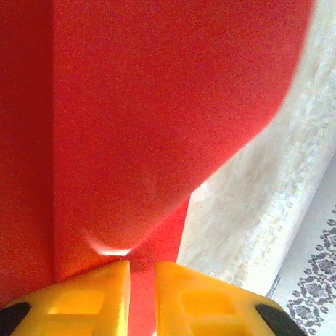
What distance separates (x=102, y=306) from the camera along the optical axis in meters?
0.062

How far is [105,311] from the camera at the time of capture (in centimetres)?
6.0

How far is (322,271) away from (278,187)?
467 millimetres

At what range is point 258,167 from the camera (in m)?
0.181

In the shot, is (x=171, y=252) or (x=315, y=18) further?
(x=315, y=18)

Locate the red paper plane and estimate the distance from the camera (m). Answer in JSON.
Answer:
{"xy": [130, 124], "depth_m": 0.070}

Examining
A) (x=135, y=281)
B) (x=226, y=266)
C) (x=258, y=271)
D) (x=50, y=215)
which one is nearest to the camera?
(x=50, y=215)

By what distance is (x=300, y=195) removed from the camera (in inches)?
15.46

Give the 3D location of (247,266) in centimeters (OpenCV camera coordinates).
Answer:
(7.7, 9.6, 28.6)

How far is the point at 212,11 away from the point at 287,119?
129 mm

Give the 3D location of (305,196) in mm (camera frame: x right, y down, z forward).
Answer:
(205, 44, 447)

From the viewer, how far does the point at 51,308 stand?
0.201 feet

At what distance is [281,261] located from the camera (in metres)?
0.553

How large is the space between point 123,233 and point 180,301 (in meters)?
0.027

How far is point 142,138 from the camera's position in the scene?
2.98 inches

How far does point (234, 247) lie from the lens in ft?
0.703

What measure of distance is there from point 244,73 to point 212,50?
0.030 m

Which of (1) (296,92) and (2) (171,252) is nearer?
(2) (171,252)
